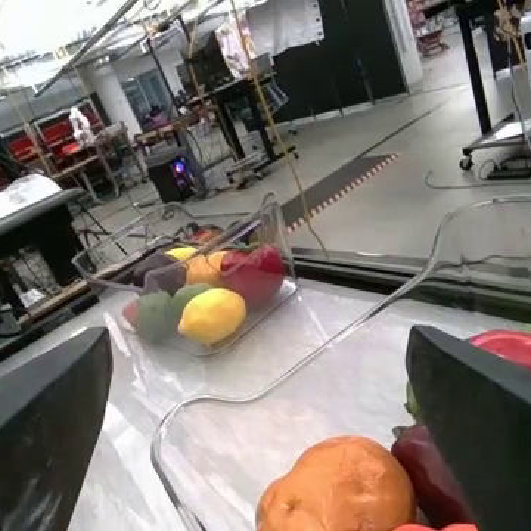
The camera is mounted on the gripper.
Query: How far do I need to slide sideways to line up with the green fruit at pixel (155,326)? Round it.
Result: Left 8 centimetres.
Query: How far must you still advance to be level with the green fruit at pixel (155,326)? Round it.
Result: 39 centimetres.
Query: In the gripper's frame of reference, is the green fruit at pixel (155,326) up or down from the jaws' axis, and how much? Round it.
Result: Down 19 centimetres.
